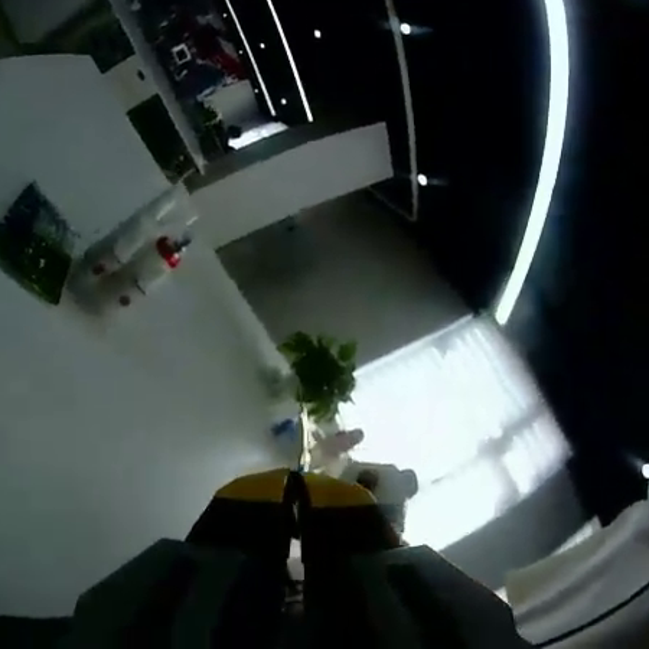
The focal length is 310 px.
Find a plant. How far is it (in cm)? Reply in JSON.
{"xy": [320, 364], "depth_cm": 118.9}
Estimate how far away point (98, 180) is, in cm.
44.1
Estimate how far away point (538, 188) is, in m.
1.20
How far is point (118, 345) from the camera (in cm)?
37.1
